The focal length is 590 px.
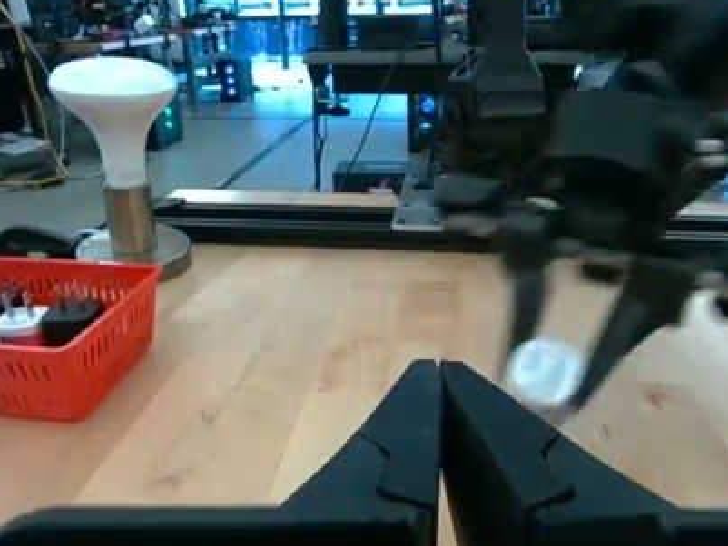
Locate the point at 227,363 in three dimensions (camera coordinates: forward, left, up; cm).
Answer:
(39.4, 9.0, -6.1)

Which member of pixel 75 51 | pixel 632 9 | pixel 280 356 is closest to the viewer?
pixel 632 9

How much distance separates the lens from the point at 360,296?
1.575ft

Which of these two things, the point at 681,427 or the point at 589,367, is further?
the point at 681,427

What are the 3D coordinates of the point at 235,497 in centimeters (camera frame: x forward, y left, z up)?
(28.6, 6.2, -10.9)

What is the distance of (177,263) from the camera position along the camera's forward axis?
20.61 inches

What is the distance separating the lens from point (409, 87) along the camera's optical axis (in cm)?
96.0

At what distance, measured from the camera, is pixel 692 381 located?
0.360m

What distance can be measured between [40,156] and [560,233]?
418.7cm

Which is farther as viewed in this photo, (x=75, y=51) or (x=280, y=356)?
(x=75, y=51)

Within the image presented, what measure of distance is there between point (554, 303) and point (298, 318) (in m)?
0.200

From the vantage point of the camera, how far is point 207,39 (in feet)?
14.622

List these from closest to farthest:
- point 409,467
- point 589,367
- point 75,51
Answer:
point 409,467, point 589,367, point 75,51

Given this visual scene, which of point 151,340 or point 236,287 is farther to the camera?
point 236,287

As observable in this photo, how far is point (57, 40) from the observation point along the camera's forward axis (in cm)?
379.3

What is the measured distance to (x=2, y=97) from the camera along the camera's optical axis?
384.3 cm

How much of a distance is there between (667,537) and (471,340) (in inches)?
15.09

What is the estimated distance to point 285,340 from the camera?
420mm

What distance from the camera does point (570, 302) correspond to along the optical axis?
46.0cm

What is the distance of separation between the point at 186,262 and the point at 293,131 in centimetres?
387.1

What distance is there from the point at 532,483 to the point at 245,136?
443.5cm

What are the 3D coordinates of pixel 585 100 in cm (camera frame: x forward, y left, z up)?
(25.3, -9.6, 7.5)

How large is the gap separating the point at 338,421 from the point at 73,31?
14.435 feet
